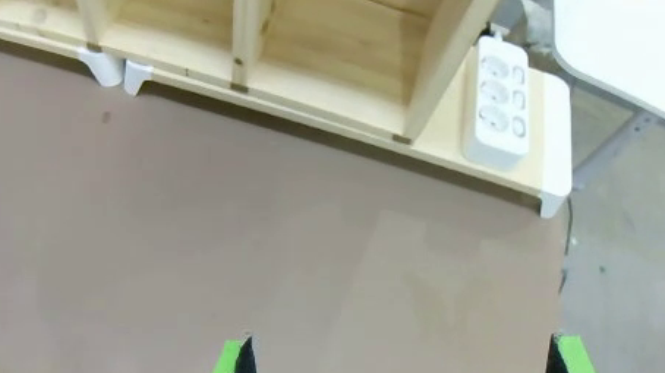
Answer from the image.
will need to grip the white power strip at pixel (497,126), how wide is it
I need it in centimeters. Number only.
8
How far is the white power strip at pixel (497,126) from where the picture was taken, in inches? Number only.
23
